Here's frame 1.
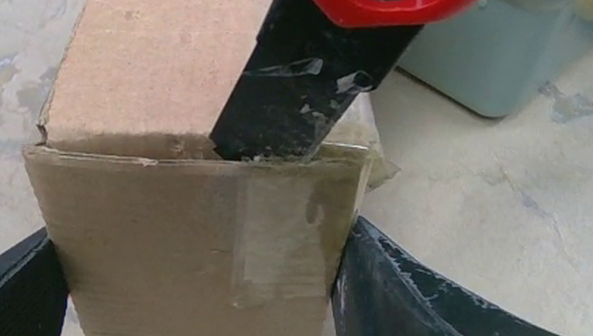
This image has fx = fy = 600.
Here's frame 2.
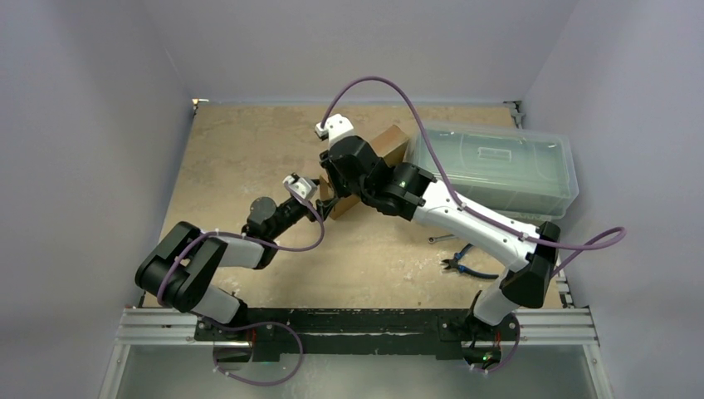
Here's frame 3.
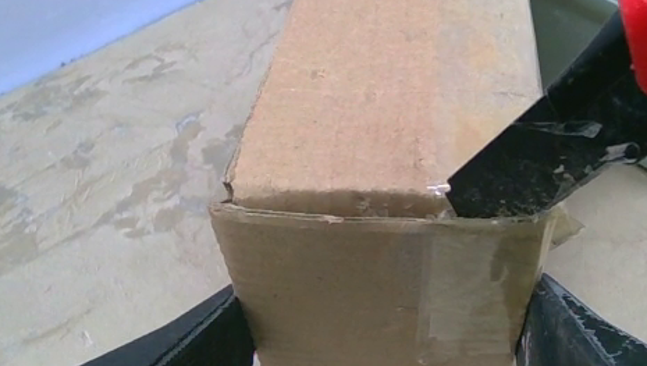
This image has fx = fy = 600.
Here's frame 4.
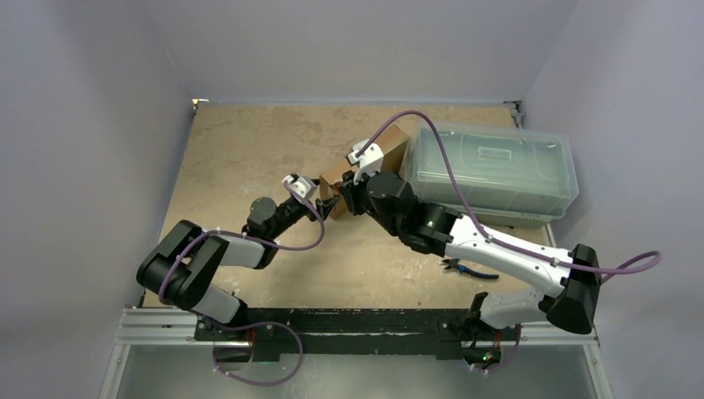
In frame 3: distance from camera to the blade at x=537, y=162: 9.2 centimeters
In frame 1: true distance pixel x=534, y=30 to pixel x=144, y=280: 23.4 centimeters
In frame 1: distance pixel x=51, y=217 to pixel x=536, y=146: 29.7 centimeters
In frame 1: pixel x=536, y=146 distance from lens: 34.8 centimeters
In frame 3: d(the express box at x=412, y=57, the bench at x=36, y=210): 33.1 centimeters
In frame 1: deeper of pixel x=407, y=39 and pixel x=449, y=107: pixel x=449, y=107
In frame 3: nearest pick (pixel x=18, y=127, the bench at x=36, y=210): the bench at x=36, y=210
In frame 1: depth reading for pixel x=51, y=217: 11.4 centimeters
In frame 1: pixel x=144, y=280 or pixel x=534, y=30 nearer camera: pixel x=144, y=280
